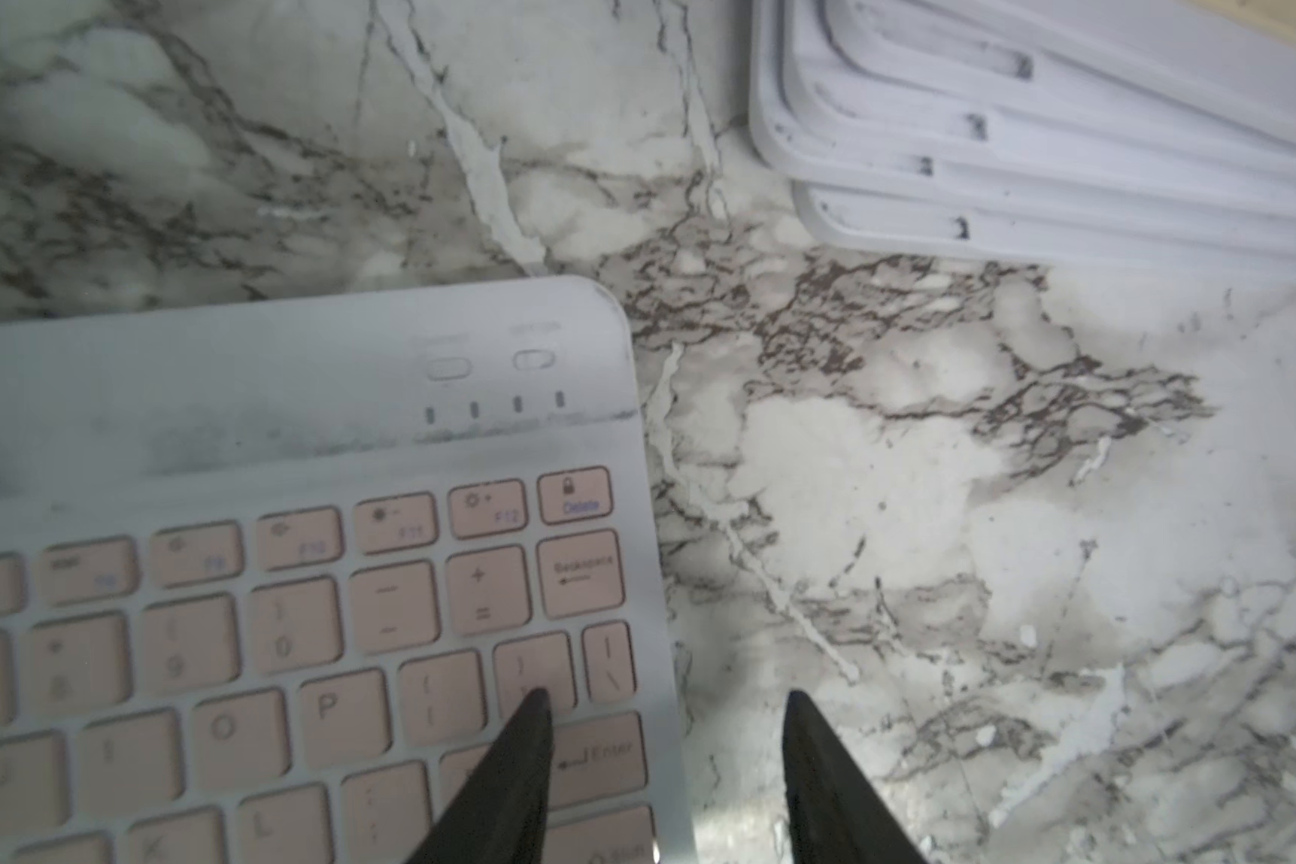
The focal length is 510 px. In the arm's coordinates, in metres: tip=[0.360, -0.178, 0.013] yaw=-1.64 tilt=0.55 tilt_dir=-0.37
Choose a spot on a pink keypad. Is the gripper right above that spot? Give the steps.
Pink keypad: at (274, 633)
Where the gripper would land: (658, 706)
Error right in the picture: about -0.067 m
Error up in the picture: about 0.017 m
Picture right, in the arm's axes = (cos(yaw), sin(yaw)) = (cos(-1.64), sin(-1.64)) = (-0.069, -0.998)
Picture up, in the arm's axes = (-sin(yaw), cos(yaw)) = (0.998, -0.069)
Move = error right * picture right + error up * picture up = -0.067 * (-0.069, -0.998) + 0.017 * (0.998, -0.069) = (0.022, 0.066) m
New position = tip + move = (0.360, -0.178) + (0.022, 0.066) = (0.382, -0.112) m
Length of the move = sqrt(0.022^2 + 0.066^2) = 0.070 m
Lined up (within 0.02 m)? 0.070 >= 0.02, so no
